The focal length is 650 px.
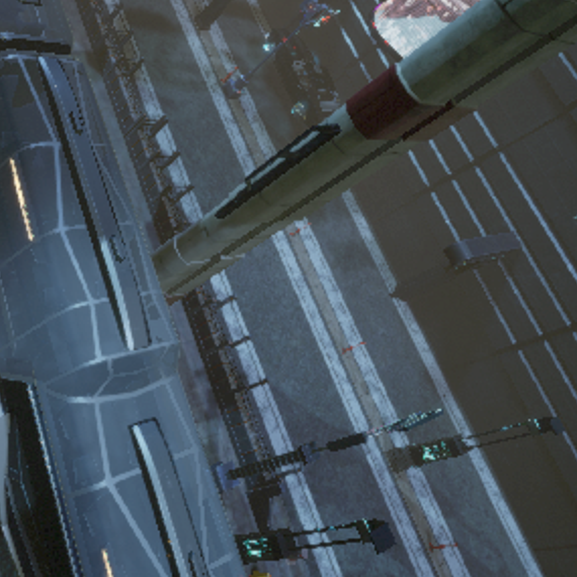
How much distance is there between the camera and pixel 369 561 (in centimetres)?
2050

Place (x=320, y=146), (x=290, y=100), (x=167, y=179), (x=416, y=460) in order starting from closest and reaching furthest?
(x=320, y=146) < (x=167, y=179) < (x=416, y=460) < (x=290, y=100)

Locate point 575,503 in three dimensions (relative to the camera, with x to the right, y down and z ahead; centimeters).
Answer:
(859, 631, 2464)

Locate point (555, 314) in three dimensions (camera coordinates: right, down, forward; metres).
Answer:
(8.17, 0.48, 23.59)

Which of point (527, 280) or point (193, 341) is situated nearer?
point (193, 341)

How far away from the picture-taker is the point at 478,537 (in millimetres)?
24218

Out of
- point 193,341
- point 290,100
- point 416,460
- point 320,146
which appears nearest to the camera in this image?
point 320,146

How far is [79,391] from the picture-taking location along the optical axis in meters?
13.5

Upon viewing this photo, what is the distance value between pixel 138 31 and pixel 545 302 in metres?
16.7

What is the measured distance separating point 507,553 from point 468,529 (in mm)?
1762

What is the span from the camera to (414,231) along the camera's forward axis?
2640 cm

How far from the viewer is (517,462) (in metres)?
25.6

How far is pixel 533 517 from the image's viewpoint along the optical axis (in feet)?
84.1

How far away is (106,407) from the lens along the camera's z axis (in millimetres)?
13207

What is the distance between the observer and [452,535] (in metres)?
23.4

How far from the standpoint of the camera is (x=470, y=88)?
11.3 m

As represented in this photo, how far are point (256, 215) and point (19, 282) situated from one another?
192 inches

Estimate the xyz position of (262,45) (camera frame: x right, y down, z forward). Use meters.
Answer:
(-1.16, -10.87, 27.80)

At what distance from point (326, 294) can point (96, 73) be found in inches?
437

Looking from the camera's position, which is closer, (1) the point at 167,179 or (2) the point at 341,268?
(1) the point at 167,179

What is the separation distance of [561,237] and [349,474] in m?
10.3

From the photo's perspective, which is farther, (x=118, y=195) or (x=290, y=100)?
(x=290, y=100)

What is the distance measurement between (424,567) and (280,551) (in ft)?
26.3
